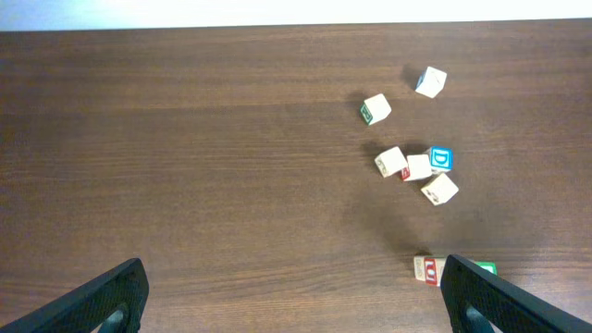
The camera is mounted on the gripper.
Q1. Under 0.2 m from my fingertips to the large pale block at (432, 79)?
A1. No

